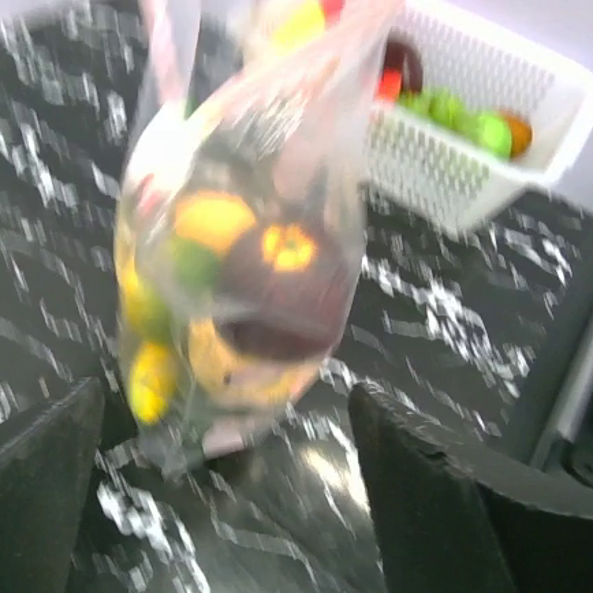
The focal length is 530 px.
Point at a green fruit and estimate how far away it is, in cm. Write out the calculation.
Location: (487, 129)
Opposite edges: (462, 118), (511, 142)
Apparent span = sqrt((511 - 462)^2 + (142 - 118)^2) = 55 px
Real span: about 5.4 cm
Depth = focal length * real span / apparent span = 530 * 5.4 / 55 = 52.0 cm
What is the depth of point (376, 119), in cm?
48.9
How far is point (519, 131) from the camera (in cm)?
58.5
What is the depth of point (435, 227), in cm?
55.0
